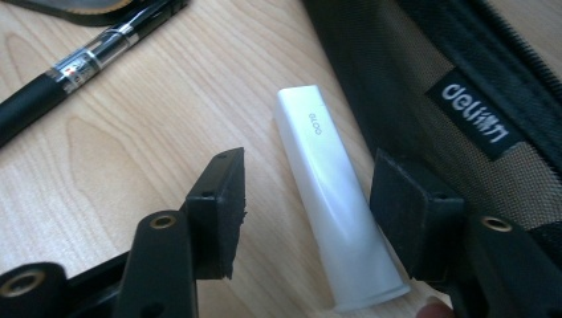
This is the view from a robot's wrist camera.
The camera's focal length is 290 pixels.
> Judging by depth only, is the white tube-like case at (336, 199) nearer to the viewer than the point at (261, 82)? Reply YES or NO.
YES
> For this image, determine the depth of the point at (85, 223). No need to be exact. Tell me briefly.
The point at (85, 223) is at a depth of 11 cm.
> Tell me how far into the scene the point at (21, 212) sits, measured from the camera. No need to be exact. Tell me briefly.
The distance between the lens and the point at (21, 212) is 10 cm.
